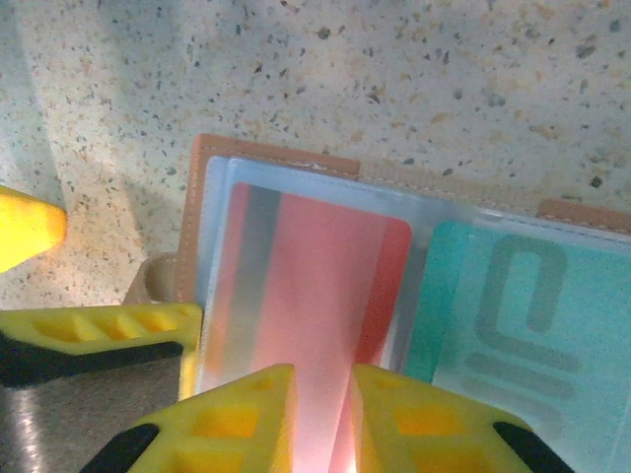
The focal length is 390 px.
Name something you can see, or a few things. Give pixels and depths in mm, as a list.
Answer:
- red card [315,267]: 102 mm
- teal card [522,325]: 79 mm

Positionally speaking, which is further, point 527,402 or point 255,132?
point 255,132

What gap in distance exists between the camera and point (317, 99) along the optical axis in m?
0.109

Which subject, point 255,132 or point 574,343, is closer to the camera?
point 574,343

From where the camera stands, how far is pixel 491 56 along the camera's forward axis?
0.286ft

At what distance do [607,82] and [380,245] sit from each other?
57mm

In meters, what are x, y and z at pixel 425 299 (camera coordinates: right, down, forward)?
(0.025, 0.014, 0.089)

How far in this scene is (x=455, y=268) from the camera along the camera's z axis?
0.085 meters

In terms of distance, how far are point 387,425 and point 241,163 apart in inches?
3.10

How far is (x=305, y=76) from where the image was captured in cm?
11.0

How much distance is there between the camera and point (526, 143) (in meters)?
0.085

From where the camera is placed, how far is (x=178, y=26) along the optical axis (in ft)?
0.431

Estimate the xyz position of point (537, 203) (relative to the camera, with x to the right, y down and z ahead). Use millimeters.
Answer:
(49, -8, 85)

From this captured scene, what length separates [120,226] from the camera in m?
0.154

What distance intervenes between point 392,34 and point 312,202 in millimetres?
47

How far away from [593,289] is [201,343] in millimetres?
103

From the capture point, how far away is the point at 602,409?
0.075 metres

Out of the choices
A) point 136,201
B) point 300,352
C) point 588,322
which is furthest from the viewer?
point 136,201
